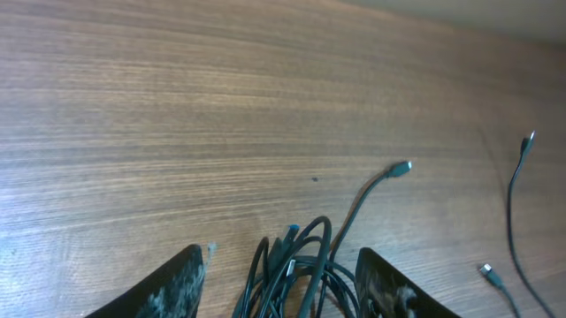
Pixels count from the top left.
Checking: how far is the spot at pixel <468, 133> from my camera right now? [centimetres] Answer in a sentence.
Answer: The spot at pixel <468, 133> sits about 37.6cm away.
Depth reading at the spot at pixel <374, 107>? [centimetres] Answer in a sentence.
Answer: The spot at pixel <374, 107> sits about 33.6cm away.
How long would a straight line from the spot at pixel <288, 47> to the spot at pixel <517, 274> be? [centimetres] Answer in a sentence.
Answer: I'd say 35.9cm.
